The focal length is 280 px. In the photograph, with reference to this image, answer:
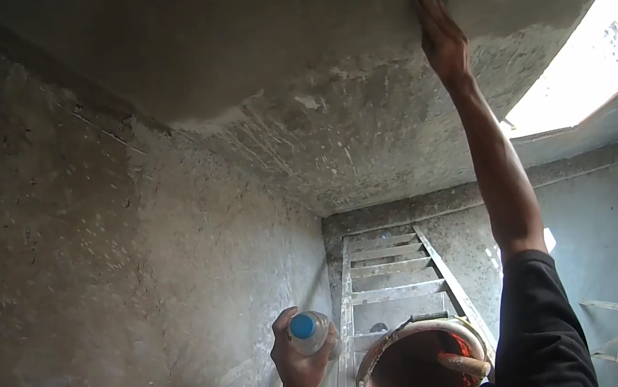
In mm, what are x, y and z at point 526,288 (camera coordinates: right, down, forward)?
(218, 95, 206)

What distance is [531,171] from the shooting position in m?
1.88

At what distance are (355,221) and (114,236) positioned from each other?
1.93 meters

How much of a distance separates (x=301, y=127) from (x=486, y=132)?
1.579 feet

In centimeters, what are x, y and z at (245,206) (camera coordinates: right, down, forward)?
(-21.1, 4.3, 91.8)

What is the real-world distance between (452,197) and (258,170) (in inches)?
67.52

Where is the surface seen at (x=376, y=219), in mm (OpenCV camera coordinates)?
(521, 202, 2119)

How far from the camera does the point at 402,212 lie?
2092 mm

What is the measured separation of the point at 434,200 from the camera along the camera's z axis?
2111 mm

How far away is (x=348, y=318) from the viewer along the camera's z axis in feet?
2.61

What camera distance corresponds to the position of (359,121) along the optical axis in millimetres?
746

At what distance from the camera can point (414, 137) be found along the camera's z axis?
0.91 m

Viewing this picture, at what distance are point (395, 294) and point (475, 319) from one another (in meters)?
0.39

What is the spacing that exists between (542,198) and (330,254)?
7.194 ft

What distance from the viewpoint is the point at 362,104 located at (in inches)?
25.56

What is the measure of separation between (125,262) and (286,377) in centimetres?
32.0

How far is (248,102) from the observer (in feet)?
1.84

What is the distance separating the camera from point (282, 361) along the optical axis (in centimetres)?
34.3
